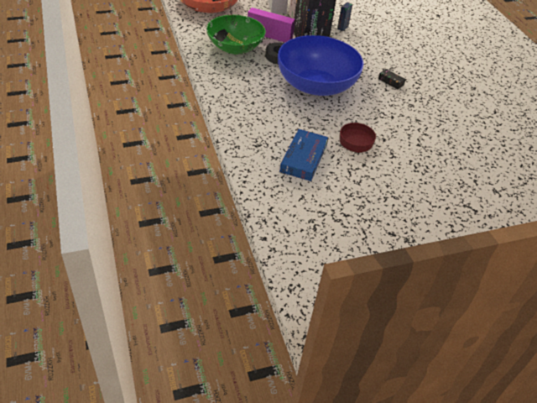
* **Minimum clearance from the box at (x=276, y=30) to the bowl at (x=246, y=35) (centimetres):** 1.6 cm
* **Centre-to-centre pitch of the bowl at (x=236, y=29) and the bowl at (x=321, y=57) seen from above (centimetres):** 21.9 cm
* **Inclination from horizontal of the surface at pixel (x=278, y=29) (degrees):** 90 deg
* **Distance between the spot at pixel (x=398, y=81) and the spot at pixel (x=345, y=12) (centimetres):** 25.4 cm
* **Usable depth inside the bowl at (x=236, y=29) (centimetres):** 4.5 cm
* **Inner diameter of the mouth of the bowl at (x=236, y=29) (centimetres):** 13.0 cm
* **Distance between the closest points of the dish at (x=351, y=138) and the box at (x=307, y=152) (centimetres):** 2.7 cm
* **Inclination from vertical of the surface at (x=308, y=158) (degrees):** 90 deg
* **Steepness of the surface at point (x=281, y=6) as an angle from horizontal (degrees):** 90 deg
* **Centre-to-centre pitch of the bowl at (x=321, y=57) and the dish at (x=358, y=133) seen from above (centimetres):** 20.2 cm
